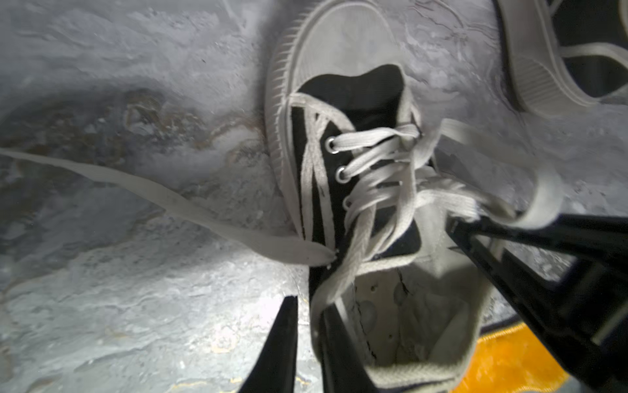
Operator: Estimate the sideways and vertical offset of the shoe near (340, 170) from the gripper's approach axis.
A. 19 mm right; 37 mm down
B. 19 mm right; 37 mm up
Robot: B
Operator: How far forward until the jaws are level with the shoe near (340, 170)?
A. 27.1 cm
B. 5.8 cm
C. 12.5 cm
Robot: B
